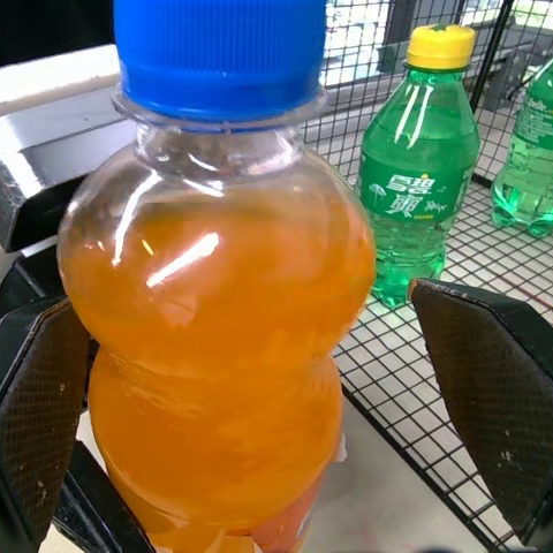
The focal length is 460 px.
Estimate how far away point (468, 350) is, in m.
0.079
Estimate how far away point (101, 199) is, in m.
0.073
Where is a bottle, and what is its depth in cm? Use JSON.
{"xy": [421, 143], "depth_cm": 23.5}
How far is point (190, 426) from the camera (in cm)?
8.7
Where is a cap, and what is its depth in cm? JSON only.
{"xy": [201, 60], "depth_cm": 5.3}
